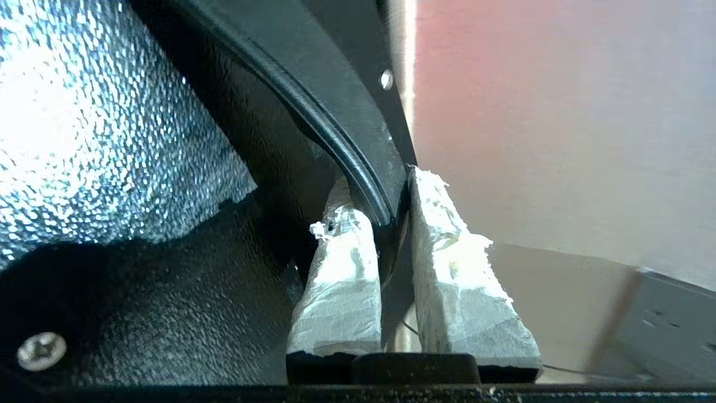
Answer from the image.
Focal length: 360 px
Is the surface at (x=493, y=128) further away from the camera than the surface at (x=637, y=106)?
Yes.
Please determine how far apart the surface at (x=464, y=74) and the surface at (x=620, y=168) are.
6.2 inches.
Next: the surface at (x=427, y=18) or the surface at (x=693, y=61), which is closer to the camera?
The surface at (x=693, y=61).
